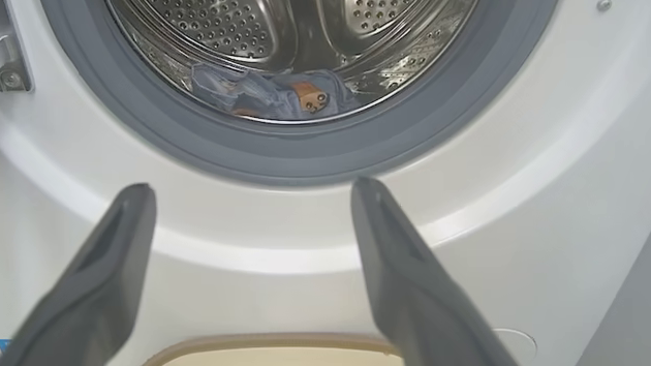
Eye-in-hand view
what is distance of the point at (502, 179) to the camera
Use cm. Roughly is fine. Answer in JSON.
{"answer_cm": 41}

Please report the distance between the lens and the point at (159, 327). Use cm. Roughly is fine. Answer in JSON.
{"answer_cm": 46}

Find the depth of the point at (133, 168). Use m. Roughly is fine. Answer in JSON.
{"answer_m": 0.37}

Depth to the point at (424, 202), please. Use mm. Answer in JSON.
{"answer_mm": 420}

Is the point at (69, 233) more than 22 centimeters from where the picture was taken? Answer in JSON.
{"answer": true}

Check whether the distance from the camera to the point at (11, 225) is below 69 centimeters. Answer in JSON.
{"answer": true}

